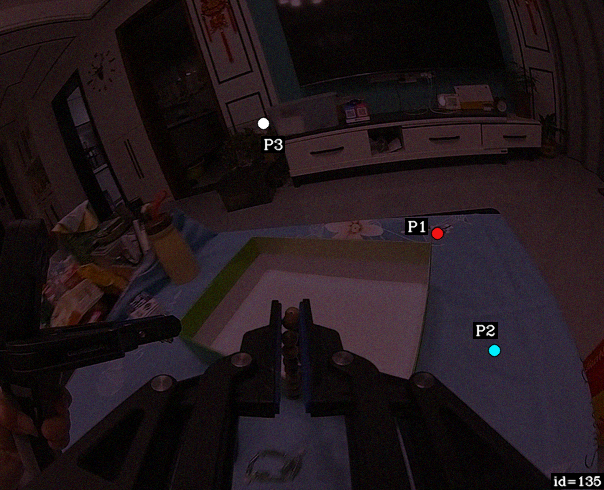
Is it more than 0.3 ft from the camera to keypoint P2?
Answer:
Yes.
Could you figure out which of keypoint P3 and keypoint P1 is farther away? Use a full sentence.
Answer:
In terms of distance to the camera, between keypoint P3 and keypoint P1 the larger belongs to keypoint P3.
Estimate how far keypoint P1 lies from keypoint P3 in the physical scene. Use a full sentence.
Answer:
The Euclidean distance from keypoint P3 to keypoint P1 measures 6.2 ft.
